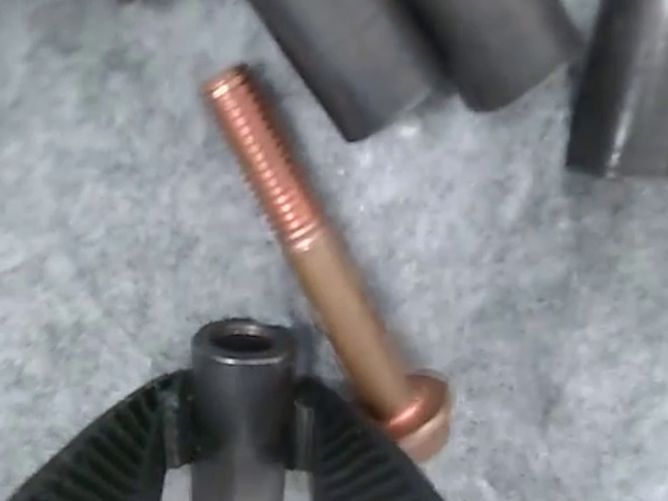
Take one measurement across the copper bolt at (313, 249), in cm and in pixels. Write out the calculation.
Actual span ~ 7.6 cm
Edges: (209, 84), (439, 449)
Apparent span = sqrt((439 - 209)**2 + (449 - 84)**2) = 431 px
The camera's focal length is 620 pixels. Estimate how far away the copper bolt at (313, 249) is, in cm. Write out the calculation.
Distance = focal length * actual span / apparent span = 620 * 7.6 / 431 = 10.9 cm
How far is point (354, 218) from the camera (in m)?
0.111
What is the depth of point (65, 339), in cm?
11.4
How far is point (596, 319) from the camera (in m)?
0.122
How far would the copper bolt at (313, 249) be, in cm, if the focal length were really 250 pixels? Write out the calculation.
Distance = focal length * actual span / apparent span = 250 * 7.6 / 431 = 4.4 cm
